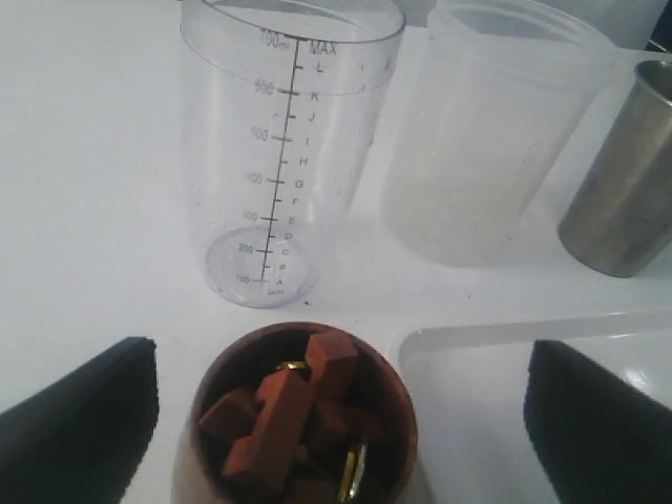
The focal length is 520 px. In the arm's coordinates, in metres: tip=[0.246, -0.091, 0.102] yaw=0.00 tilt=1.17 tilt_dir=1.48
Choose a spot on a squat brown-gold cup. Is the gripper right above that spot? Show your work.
Squat brown-gold cup: pixel (305, 420)
Where the gripper would land: (308, 439)
Gap right in the image ≈ -0.001 m
Gap up in the image ≈ 0.005 m
Image right, in the arm's axes = (cos(yaw), sin(yaw)) = (cos(0.00), sin(0.00)) = (1.000, 0.000)
Image up, in the arm's axes = (-sin(yaw), cos(yaw)) = (0.000, 1.000)
Move = gap right * image right + gap up * image up = -0.001 * (1.000, 0.000) + 0.005 * (0.000, 1.000) = (-0.001, 0.005) m
Target = tip + move = (0.246, -0.091) + (-0.001, 0.005) = (0.245, -0.086) m
Distance to move = sqrt((-0.001)^2 + 0.005^2) = 0.005 m
Lined up (within 0.02 m)? 0.005 < 0.02, so yes
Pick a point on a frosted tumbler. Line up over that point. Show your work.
Frosted tumbler: pixel (494, 137)
Where the gripper would land: (308, 439)
Gap right in the image ≈ 0.089 m
Gap up in the image ≈ 0.162 m
Image right, in the arm's axes = (cos(yaw), sin(yaw)) = (cos(0.00), sin(0.00)) = (1.000, 0.000)
Image up, in the arm's axes = (-sin(yaw), cos(yaw)) = (0.000, 1.000)
Move = gap right * image right + gap up * image up = 0.089 * (1.000, 0.000) + 0.162 * (0.000, 1.000) = (0.089, 0.162) m
Target = tip + move = (0.246, -0.091) + (0.089, 0.162) = (0.335, 0.071) m
Distance to move = sqrt(0.089^2 + 0.162^2) = 0.185 m
Lined up to begin with (within 0.02 m)? 0.185 >= 0.02, so no
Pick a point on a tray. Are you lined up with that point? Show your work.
Tray: pixel (473, 420)
Where the gripper would land: (308, 439)
Gap right in the image ≈ 0.093 m
Gap up in the image ≈ 0.051 m
Image right, in the arm's axes = (cos(yaw), sin(yaw)) = (cos(0.00), sin(0.00)) = (1.000, 0.000)
Image up, in the arm's axes = (-sin(yaw), cos(yaw)) = (0.000, 1.000)
Move = gap right * image right + gap up * image up = 0.093 * (1.000, 0.000) + 0.051 * (0.000, 1.000) = (0.093, 0.051) m
Target = tip + move = (0.246, -0.091) + (0.093, 0.051) = (0.339, -0.040) m
Distance to move = sqrt(0.093^2 + 0.051^2) = 0.106 m
Lined up (within 0.02 m)? 0.106 >= 0.02, so no
